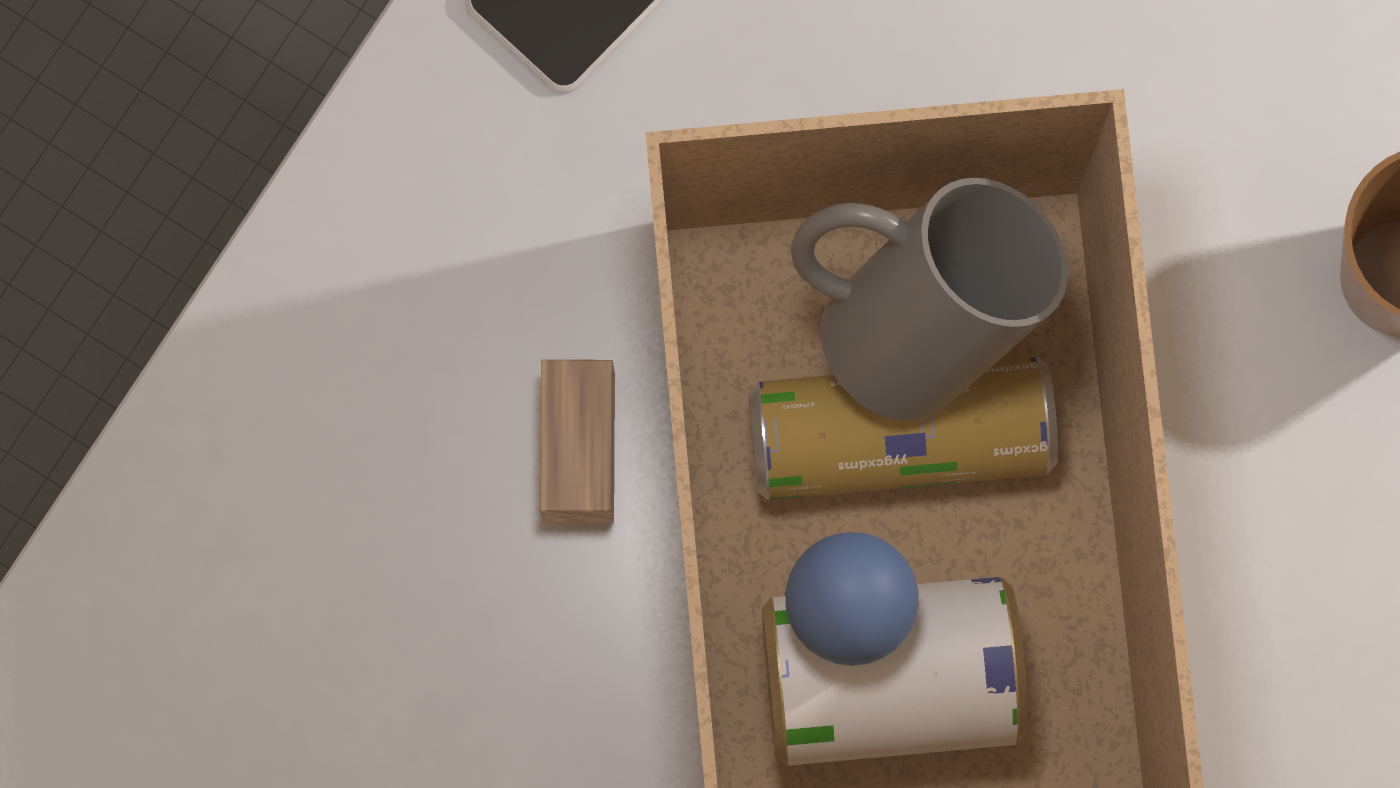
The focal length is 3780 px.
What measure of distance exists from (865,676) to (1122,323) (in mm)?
187

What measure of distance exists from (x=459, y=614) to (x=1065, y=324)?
30.6 centimetres

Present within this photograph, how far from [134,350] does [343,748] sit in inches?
30.58

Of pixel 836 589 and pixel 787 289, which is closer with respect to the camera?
pixel 836 589

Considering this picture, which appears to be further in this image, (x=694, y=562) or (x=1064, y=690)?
(x=1064, y=690)

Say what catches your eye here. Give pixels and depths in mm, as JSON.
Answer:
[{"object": "ball", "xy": [851, 598], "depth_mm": 1578}, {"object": "block", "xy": [577, 440], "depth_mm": 1685}]

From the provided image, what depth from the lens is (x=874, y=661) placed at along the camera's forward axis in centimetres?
160.2

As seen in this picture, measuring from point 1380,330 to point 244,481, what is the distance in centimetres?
52.1

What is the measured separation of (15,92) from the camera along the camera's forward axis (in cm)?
245.4

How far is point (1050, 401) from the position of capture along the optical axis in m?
1.667

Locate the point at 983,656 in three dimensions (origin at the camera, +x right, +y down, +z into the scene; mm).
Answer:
(122, 113, 1624)

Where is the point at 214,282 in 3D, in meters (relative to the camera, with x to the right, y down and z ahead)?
(-0.223, -0.051, 1.735)

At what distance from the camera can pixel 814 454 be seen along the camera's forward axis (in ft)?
5.461

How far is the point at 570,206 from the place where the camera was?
1.740 meters

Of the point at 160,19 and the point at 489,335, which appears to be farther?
the point at 160,19

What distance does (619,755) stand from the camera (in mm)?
1695

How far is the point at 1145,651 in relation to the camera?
1.632m

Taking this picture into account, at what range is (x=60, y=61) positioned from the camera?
2.457 m
